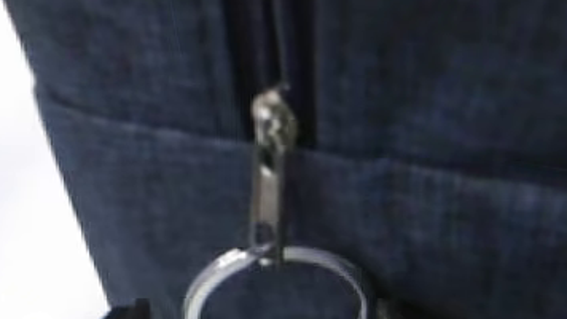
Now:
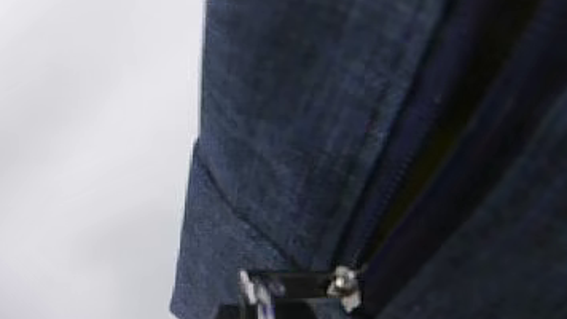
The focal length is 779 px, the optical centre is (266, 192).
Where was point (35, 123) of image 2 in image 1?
[3, 174]
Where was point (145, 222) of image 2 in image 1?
hidden
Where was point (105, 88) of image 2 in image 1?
hidden
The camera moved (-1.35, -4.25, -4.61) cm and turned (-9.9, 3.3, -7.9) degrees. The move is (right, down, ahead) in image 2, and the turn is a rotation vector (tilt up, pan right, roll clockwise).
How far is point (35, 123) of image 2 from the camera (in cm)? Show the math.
Match in image 1: (3, 174)
Lens distortion: small
Corrected for the turn = (3, 174) rotated by (9.9, -3.3, 7.9) degrees = (-40, -5)
Disparity in y = -5 − 123 = -128 px
Pixels from centre = -5 − 192 = -197 px
Depth = (focal length × move down − pixels from centre × move ahead) ÷ disparity = (779 × (-4.25) − (-197) × (-4.61)) ÷ (-128) = (-3310.75 − 908.17) ÷ (-128) = -4218.92 ÷ (-128) = 33.0 cm
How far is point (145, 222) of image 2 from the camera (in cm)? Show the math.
Match in image 1: hidden, so can't triangulate
Estimated depth ≈ 28.4 cm
